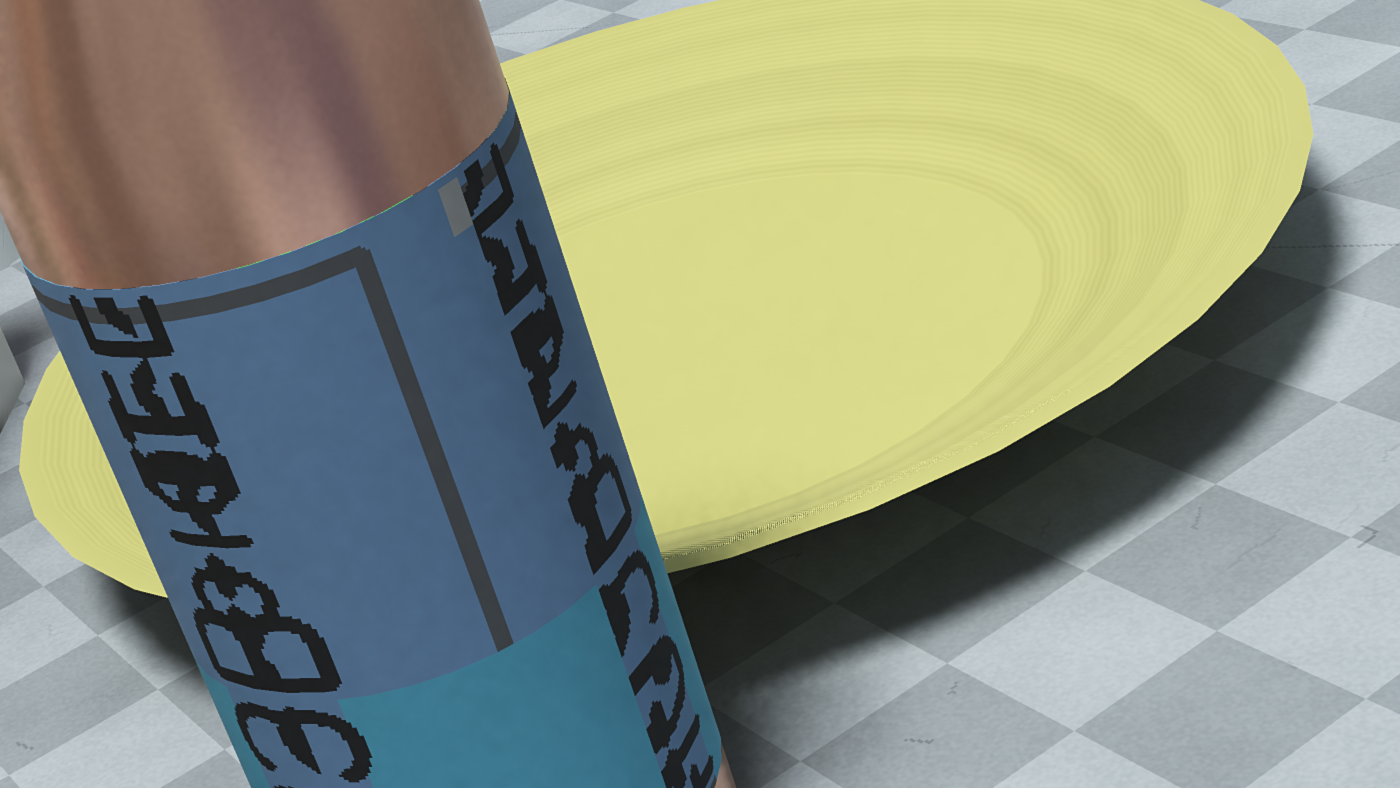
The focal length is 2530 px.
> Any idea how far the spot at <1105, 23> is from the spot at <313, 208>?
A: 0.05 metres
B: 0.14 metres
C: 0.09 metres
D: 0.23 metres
D
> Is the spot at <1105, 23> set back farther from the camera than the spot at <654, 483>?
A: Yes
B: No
A
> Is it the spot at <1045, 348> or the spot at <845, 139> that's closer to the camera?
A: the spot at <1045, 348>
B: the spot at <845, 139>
A
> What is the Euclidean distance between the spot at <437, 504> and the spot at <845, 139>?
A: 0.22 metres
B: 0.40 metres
A
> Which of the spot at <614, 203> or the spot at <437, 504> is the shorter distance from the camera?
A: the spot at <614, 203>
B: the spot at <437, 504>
B
